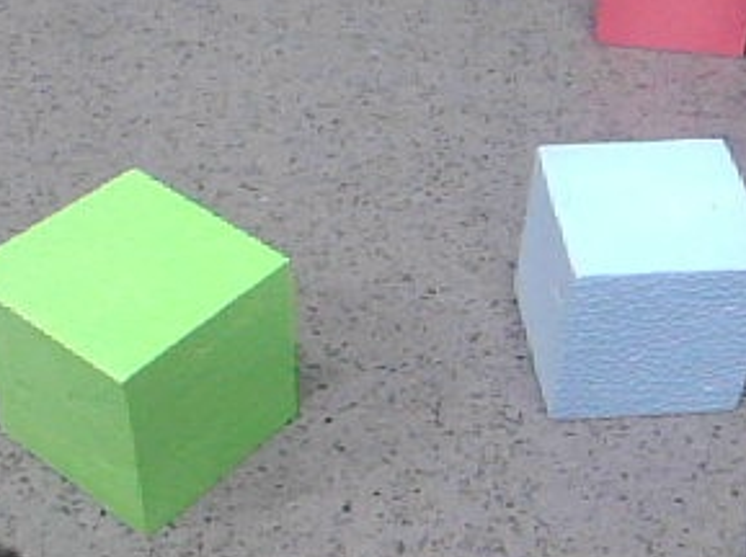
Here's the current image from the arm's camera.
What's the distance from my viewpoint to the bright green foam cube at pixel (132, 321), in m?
0.313
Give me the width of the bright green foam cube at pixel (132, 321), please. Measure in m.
0.090
